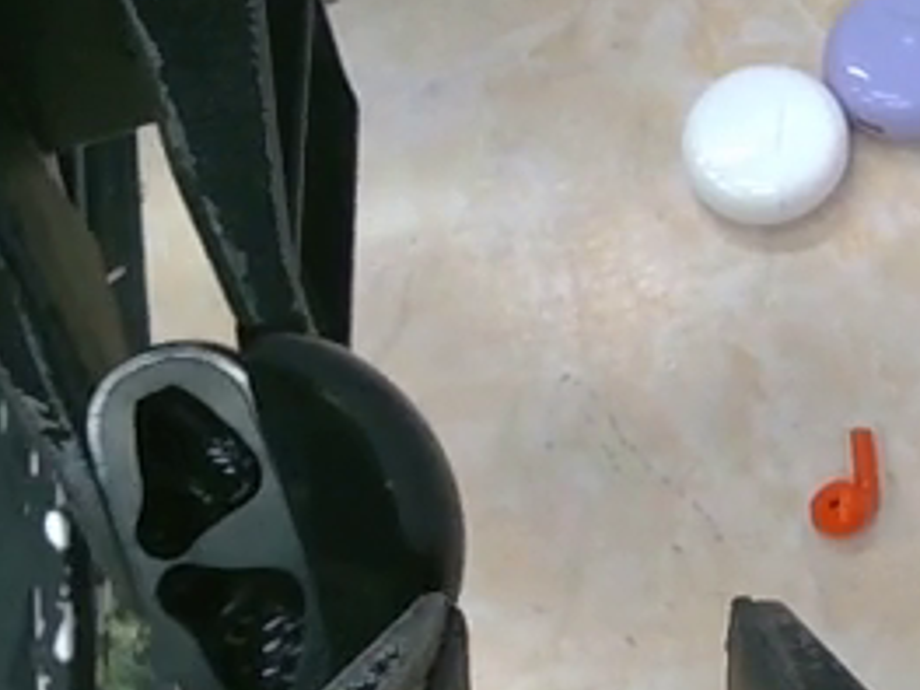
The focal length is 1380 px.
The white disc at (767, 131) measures 4.8 cm across.
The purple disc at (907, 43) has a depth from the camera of 40.1 cm.
